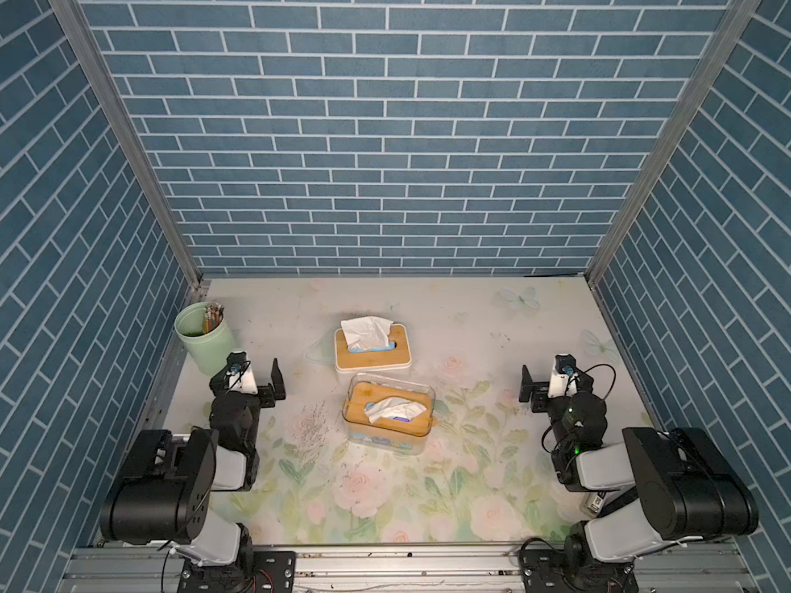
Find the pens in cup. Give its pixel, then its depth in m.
(212, 315), 0.906 m
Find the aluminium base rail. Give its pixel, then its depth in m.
(485, 572), 0.768 m
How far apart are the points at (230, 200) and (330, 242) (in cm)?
28.1
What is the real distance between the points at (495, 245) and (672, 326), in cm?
46.7
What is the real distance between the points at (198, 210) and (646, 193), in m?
1.13
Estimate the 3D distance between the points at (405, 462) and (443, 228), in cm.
61.3
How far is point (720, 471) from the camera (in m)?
0.48
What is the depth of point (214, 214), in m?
1.10
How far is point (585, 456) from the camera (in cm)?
67.5
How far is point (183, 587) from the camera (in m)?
0.74
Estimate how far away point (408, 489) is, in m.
0.85
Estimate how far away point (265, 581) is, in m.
0.74
